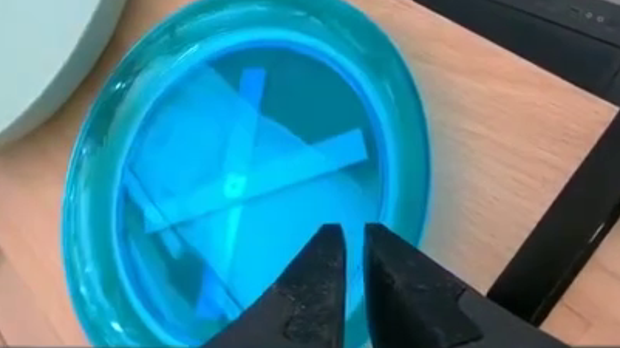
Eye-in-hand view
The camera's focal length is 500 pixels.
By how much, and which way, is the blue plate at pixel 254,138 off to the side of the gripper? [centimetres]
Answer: 3.2 cm to the left.
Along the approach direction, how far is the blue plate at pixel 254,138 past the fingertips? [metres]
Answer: 0.089 m.
